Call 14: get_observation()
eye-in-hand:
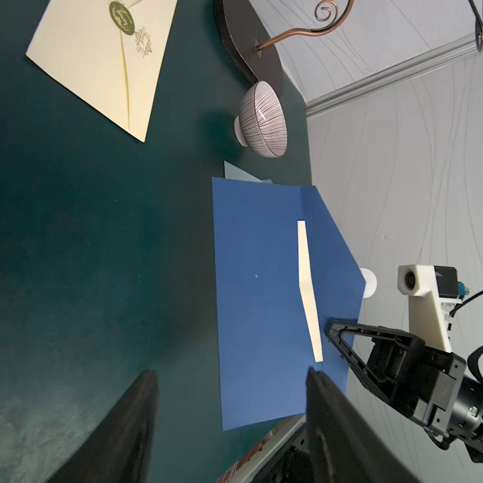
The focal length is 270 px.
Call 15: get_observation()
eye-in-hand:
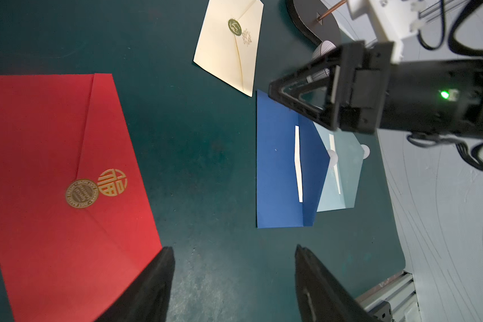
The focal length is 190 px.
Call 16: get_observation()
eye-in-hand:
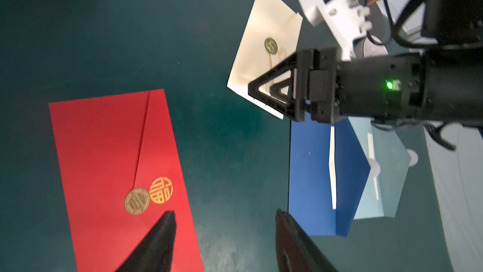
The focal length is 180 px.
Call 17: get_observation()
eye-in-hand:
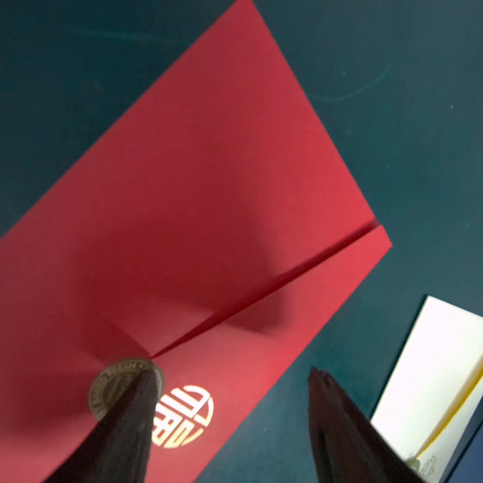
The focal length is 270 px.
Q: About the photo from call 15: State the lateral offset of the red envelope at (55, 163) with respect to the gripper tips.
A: 16.5 centimeters left
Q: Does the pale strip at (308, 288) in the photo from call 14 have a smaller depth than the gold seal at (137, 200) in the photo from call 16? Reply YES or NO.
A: NO
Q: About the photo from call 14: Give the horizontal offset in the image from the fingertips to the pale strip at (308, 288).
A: 7.8 centimeters right
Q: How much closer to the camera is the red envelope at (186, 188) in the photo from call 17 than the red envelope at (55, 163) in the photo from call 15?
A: 8.7 centimeters
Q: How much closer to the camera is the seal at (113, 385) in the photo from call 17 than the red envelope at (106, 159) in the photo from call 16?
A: 9.7 centimeters
